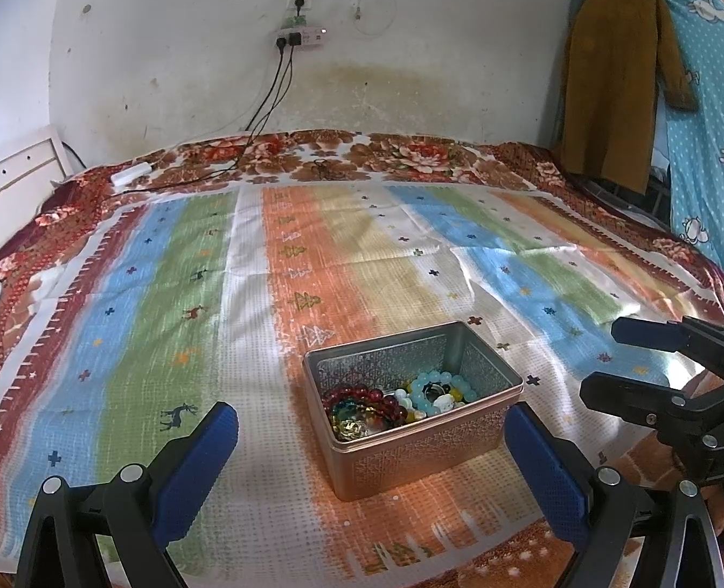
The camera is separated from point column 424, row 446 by 19.4 centimetres.
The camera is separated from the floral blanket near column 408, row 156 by 107.2 centimetres.
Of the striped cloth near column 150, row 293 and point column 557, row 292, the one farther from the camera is point column 557, row 292.
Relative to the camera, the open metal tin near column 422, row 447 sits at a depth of 19.4 centimetres.
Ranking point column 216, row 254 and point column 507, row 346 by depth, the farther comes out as point column 216, row 254.
